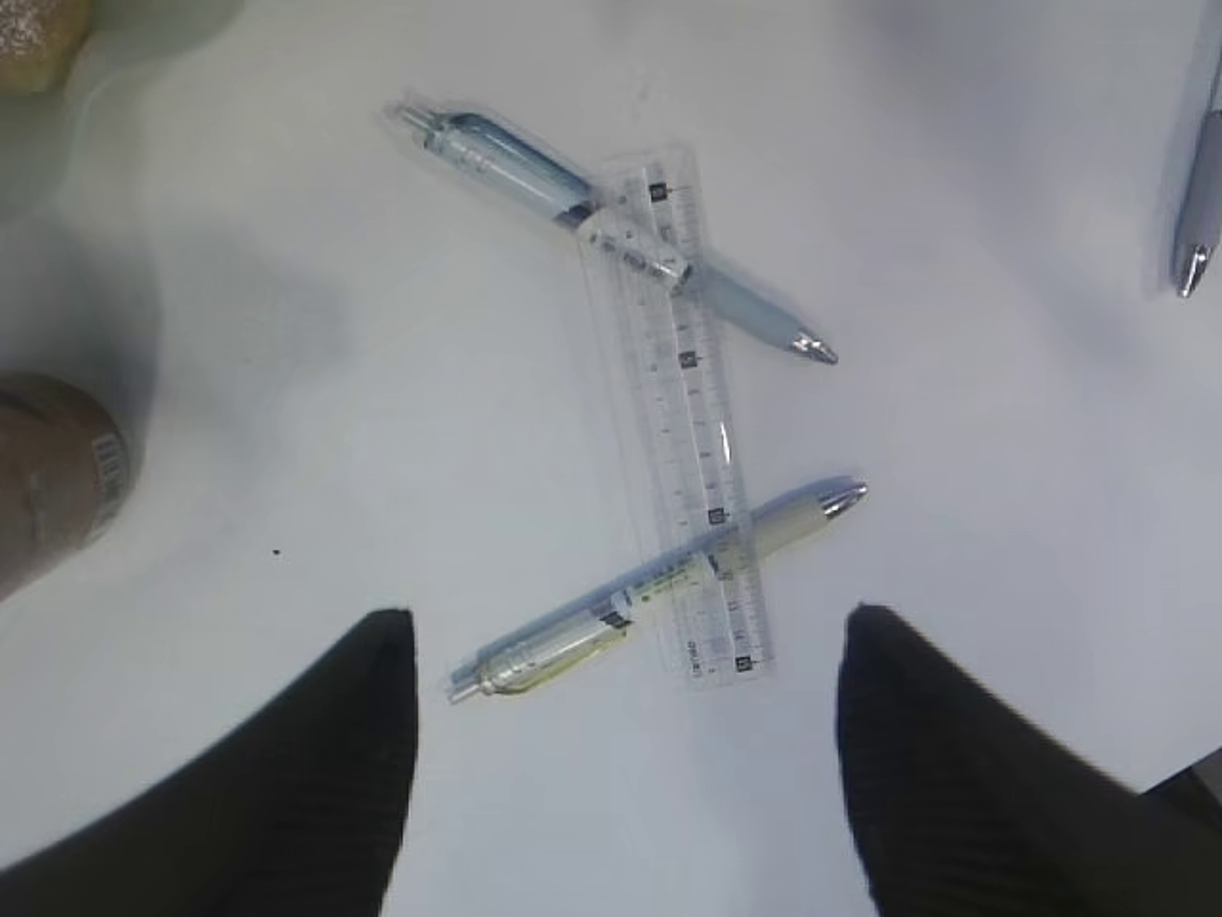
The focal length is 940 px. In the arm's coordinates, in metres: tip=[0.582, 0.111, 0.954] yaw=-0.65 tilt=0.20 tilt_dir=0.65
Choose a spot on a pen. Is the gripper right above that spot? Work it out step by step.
Pen: at (464, 138)
Going straight down, the gripper lands at: (592, 431)
Offset right in the image ≈ -0.038 m
Offset up in the image ≈ 0.086 m
Image right, in the arm's axes = (cos(yaw), sin(yaw)) = (cos(-0.65), sin(-0.65)) = (0.796, -0.605)
Image up, in the arm's axes = (-sin(yaw), cos(yaw)) = (0.605, 0.796)
Move = offset right * image right + offset up * image up = -0.038 * (0.796, -0.605) + 0.086 * (0.605, 0.796) = (0.022, 0.091) m
Target = tip + move = (0.582, 0.111) + (0.022, 0.091) = (0.604, 0.202) m
Length of the move = sqrt(0.022^2 + 0.091^2) = 0.094 m
Lined up (within 0.02 m)? 0.094 >= 0.02, so no
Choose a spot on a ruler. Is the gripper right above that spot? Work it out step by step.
Ruler: at (715, 635)
Going straight down, the gripper lands at: (592, 431)
Offset right in the image ≈ 0.040 m
Offset up in the image ≈ -0.068 m
Image right, in the arm's axes = (cos(yaw), sin(yaw)) = (cos(-0.65), sin(-0.65)) = (0.796, -0.605)
Image up, in the arm's axes = (-sin(yaw), cos(yaw)) = (0.605, 0.796)
Move = offset right * image right + offset up * image up = 0.040 * (0.796, -0.605) + (-0.068) * (0.605, 0.796) = (-0.009, -0.078) m
Target = tip + move = (0.582, 0.111) + (-0.009, -0.078) = (0.573, 0.033) m
Length of the move = sqrt((-0.009)^2 + (-0.078)^2) = 0.079 m
Lined up (within 0.02 m)? 0.079 >= 0.02, so no
